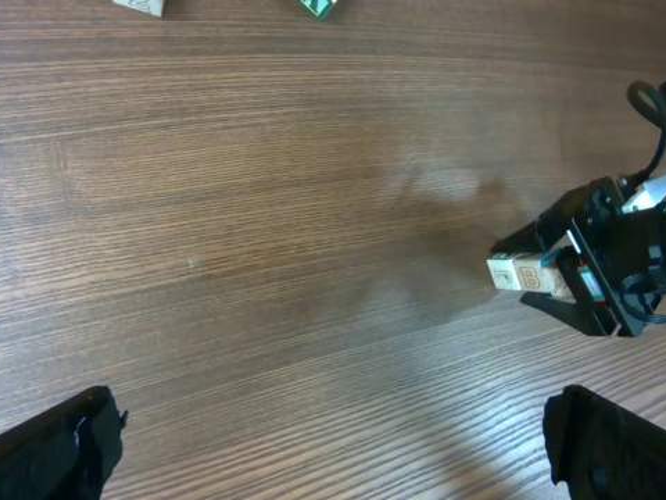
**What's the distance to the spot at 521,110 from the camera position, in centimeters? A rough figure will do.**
about 43 centimeters

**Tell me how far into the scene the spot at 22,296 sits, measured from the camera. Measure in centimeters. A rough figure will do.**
about 28 centimeters

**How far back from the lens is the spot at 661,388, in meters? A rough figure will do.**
about 0.51 meters

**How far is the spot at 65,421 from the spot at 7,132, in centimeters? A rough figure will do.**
about 27 centimeters

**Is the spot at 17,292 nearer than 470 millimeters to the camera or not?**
yes

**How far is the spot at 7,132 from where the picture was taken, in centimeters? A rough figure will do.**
about 27 centimeters

